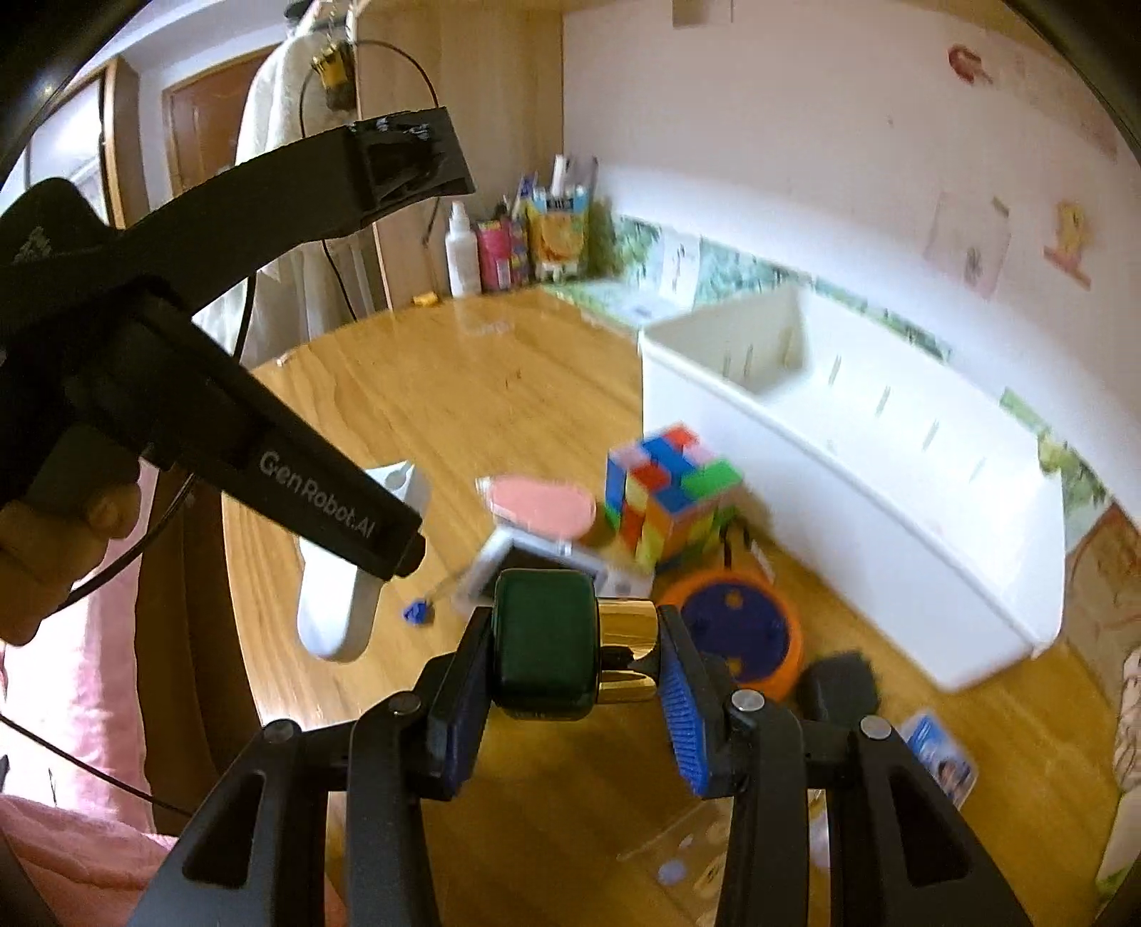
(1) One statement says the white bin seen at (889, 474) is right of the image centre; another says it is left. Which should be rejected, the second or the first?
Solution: the second
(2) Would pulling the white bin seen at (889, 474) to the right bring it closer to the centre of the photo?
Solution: no
